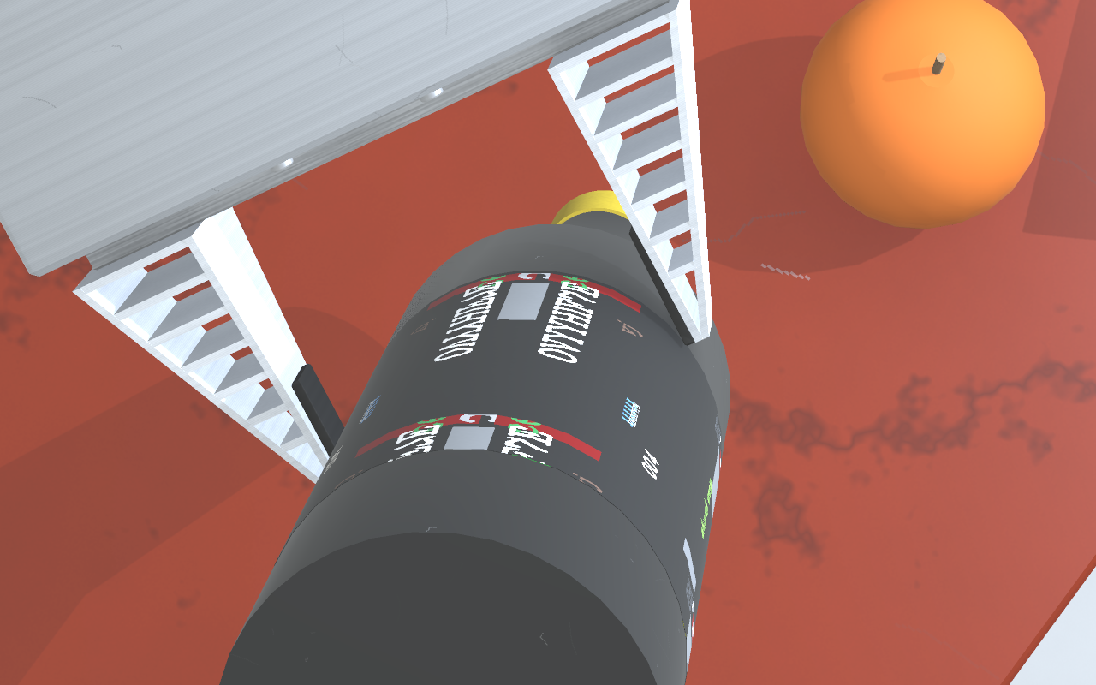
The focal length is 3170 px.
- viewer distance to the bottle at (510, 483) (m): 0.535
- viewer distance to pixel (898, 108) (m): 0.819
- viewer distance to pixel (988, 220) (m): 0.873
